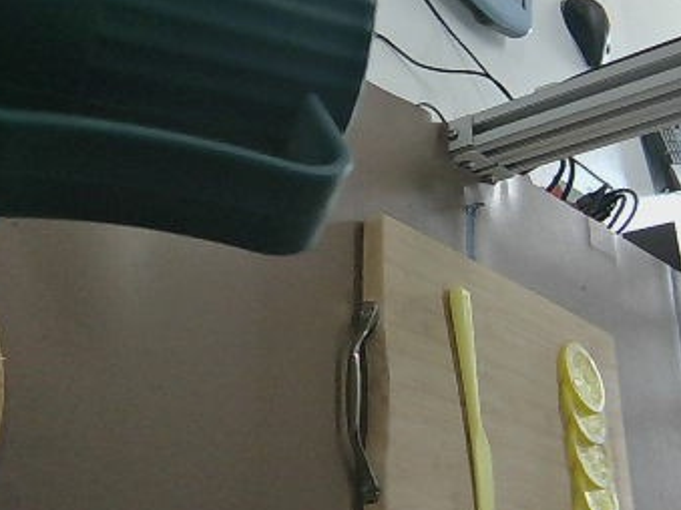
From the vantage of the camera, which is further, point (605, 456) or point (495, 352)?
point (605, 456)

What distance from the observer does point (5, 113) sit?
0.129m

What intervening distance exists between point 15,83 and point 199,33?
1.27 inches

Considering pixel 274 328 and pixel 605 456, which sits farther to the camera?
pixel 605 456

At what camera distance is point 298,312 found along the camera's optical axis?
21.72 inches

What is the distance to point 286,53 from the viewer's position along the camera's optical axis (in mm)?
166

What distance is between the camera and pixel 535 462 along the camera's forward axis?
2.270 ft

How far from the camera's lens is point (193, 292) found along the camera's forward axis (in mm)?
489

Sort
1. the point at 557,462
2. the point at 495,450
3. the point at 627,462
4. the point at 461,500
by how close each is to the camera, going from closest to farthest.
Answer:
the point at 461,500
the point at 495,450
the point at 557,462
the point at 627,462

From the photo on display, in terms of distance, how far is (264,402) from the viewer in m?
0.512

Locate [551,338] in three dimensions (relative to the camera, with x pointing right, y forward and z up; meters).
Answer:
(0.165, 0.759, -0.065)

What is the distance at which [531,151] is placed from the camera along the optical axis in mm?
710

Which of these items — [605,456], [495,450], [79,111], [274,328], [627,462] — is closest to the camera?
[79,111]

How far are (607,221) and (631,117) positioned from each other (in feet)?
1.376

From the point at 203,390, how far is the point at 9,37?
35.2 cm

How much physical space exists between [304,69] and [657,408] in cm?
83.9

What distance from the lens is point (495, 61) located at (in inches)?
42.36

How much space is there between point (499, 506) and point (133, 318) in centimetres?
31.0

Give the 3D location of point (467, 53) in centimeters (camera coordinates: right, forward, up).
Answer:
(13.9, 102.9, 22.2)

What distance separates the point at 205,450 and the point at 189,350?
0.165ft

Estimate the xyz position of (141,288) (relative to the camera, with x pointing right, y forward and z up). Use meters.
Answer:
(-0.099, 0.462, -0.017)

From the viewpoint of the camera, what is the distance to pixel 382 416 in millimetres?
572

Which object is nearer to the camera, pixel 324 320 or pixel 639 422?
pixel 324 320
